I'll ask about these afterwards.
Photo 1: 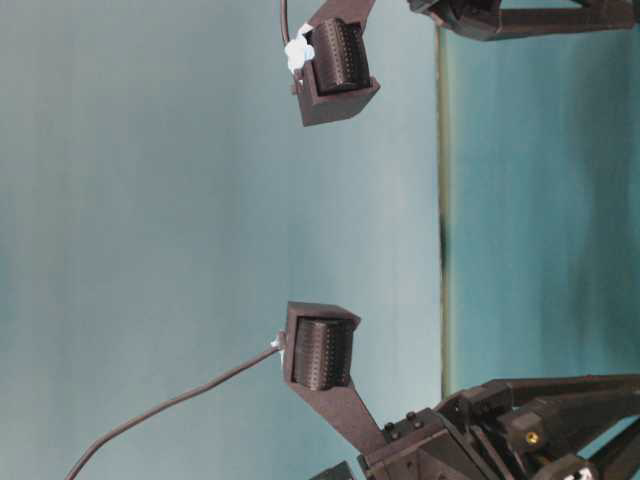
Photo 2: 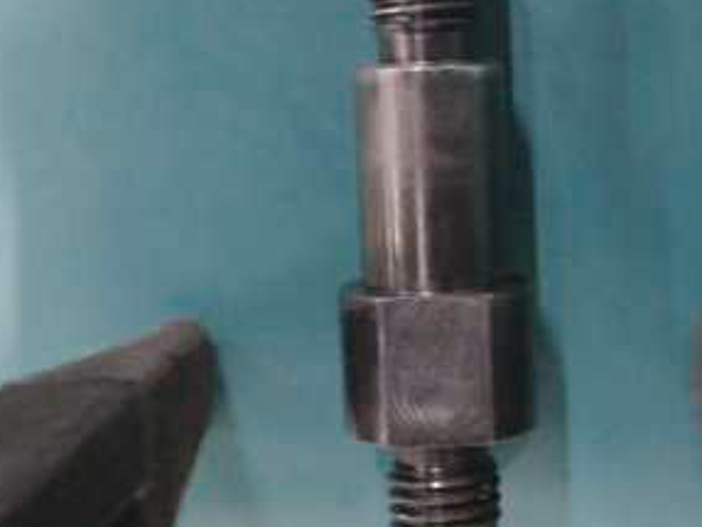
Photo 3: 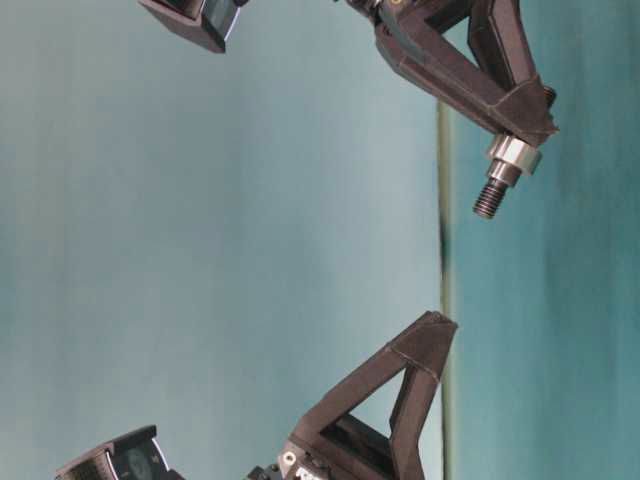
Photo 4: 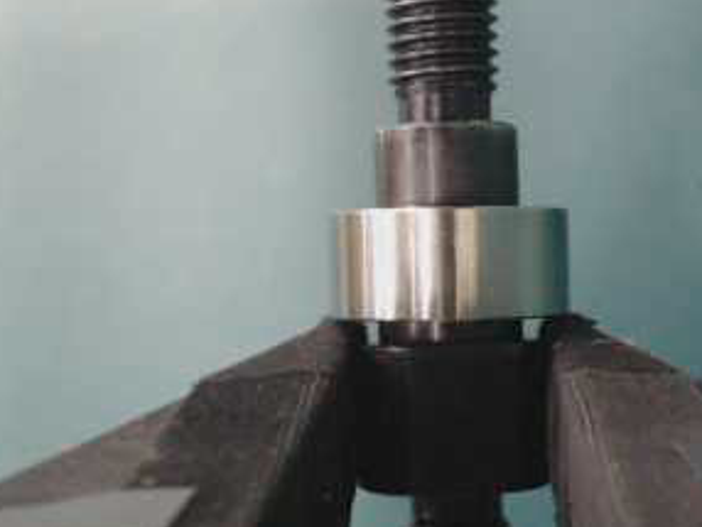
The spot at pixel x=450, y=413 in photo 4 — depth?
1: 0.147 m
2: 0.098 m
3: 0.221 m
1
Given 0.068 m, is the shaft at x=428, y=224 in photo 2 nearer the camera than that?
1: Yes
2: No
2
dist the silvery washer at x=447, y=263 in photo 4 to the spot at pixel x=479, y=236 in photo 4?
0.004 m
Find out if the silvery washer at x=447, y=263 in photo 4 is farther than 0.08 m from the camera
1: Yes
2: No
1
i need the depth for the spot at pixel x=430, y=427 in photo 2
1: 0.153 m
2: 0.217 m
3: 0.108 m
1
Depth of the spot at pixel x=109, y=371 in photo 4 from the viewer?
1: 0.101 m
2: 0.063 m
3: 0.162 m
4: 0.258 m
4
